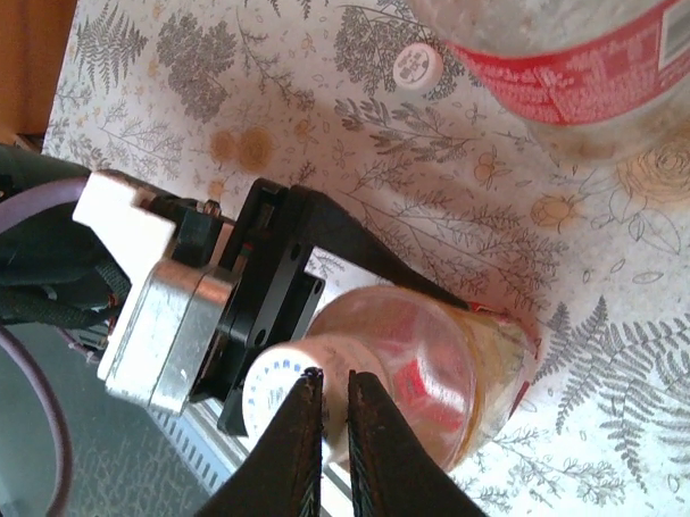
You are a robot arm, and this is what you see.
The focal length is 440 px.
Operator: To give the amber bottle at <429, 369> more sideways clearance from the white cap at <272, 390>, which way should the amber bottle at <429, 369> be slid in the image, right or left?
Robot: right
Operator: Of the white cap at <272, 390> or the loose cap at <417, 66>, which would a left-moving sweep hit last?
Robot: the white cap
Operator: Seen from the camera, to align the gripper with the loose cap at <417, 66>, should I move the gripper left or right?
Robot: right
